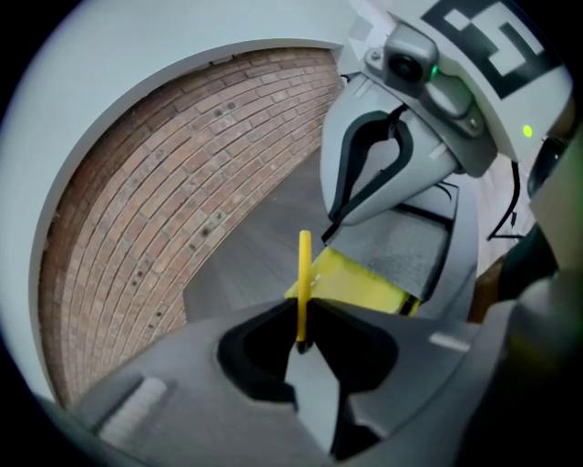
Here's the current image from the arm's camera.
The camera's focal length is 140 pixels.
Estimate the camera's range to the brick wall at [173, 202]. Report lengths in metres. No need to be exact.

It's roughly 0.44 metres from the lens.

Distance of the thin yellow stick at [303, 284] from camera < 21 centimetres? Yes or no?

yes

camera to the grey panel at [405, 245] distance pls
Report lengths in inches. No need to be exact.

I'd say 8 inches.

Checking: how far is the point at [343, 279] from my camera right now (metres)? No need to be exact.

About 0.26 metres from the camera.

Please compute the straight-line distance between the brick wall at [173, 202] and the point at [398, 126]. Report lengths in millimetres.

Close to 668 millimetres.

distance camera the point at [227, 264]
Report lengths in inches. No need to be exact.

Looks like 19 inches.

